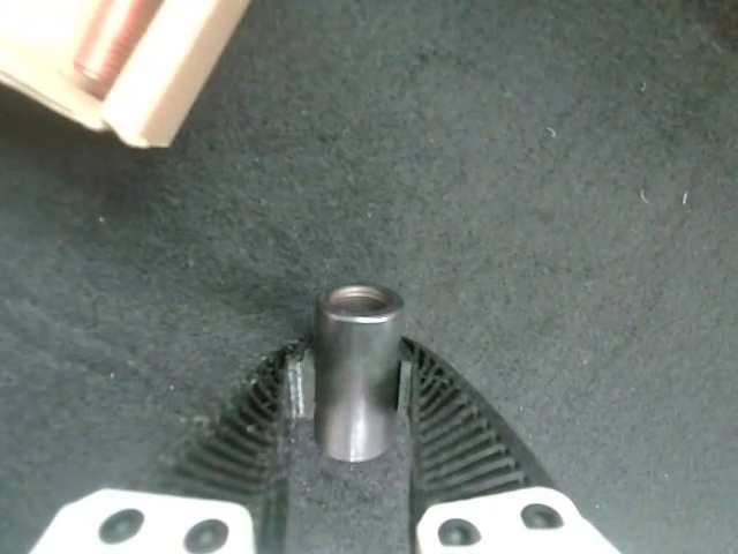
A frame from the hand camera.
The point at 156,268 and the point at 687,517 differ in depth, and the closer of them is the point at 156,268.
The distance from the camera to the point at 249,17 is 130 mm.
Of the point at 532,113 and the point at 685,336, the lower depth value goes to the point at 532,113.
